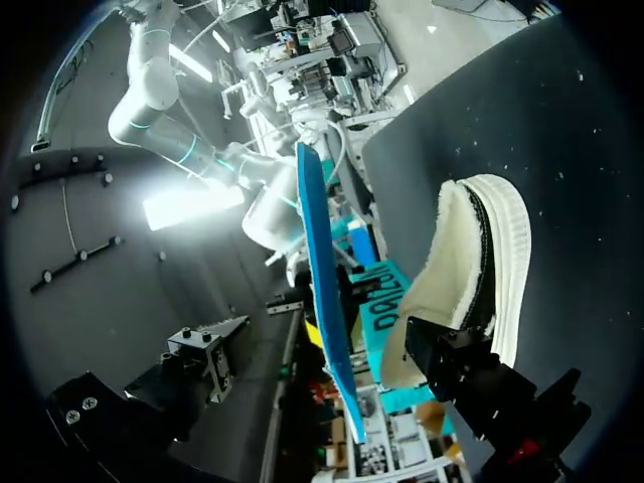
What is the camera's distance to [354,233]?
5.054ft

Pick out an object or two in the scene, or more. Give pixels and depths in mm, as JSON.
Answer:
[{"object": "insole", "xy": [320, 292], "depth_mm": 102}, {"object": "shoe", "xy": [473, 262], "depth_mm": 119}]

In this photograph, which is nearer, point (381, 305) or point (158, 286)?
point (381, 305)

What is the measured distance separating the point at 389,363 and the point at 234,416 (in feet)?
10.397

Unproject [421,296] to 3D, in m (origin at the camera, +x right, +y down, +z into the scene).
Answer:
(0.089, 0.047, 0.188)

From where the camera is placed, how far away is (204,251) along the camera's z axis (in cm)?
299.7

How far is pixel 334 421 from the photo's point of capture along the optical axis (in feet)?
6.590

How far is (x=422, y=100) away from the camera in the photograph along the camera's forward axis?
0.616ft

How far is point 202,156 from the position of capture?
19.08 inches

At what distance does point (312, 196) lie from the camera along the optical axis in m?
0.097

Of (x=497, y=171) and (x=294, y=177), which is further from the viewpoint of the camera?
(x=294, y=177)

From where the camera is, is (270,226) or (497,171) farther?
(270,226)

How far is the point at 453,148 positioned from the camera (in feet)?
0.571

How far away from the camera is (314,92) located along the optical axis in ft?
9.968

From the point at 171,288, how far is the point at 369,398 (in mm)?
2846

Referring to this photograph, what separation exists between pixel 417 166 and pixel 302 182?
25.5 cm

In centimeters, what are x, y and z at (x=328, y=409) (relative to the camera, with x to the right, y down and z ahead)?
(0.2, 213.4, 222.4)

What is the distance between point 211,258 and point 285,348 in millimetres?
2138
